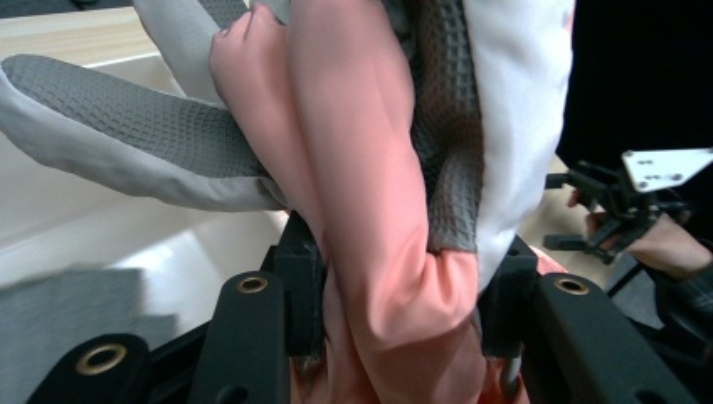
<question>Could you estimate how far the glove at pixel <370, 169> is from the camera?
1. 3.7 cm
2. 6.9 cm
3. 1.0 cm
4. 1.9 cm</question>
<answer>2. 6.9 cm</answer>
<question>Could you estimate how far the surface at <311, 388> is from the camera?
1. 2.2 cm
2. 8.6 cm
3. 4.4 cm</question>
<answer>2. 8.6 cm</answer>
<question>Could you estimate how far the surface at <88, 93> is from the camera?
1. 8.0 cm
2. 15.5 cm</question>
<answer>1. 8.0 cm</answer>
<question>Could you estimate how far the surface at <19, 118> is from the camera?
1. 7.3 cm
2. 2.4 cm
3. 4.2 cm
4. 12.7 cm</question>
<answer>1. 7.3 cm</answer>
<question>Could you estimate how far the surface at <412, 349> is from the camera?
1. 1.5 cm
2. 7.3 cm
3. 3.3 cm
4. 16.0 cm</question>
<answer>2. 7.3 cm</answer>
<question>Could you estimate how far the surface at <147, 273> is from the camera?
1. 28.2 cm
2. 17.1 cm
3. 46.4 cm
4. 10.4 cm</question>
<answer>1. 28.2 cm</answer>
